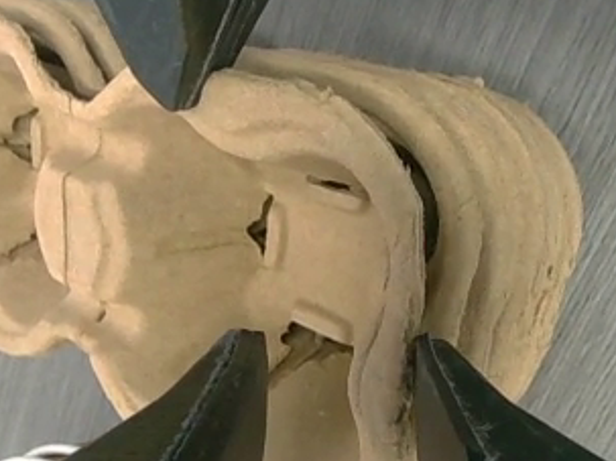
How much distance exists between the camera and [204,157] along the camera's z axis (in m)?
0.207

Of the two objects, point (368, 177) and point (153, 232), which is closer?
point (368, 177)

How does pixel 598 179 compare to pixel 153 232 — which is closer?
pixel 153 232

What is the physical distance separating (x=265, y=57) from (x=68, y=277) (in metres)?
0.077

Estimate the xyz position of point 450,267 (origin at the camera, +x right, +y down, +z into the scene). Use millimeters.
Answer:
(29, 7, 160)

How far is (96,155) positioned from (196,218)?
1.18 inches

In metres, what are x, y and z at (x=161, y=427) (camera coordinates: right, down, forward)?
(-0.018, 0.024, 0.098)

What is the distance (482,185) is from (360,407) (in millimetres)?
52

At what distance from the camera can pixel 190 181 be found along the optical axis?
0.207 meters

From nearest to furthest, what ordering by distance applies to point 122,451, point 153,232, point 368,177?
point 122,451
point 368,177
point 153,232

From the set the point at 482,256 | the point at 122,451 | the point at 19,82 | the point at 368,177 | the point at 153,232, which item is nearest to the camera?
the point at 122,451

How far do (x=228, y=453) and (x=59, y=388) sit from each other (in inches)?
12.87

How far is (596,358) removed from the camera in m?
0.261

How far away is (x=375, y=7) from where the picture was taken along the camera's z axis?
293mm

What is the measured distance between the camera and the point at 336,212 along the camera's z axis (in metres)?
0.201

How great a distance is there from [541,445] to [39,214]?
0.157 meters

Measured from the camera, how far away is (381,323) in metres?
0.151

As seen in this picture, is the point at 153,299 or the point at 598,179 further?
the point at 598,179

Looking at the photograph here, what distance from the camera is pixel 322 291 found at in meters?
0.209

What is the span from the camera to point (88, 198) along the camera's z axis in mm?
198

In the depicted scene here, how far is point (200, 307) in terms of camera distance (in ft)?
0.721

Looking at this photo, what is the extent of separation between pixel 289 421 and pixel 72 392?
234mm

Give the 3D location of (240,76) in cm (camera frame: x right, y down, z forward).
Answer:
(-1.3, -3.0, 16.0)
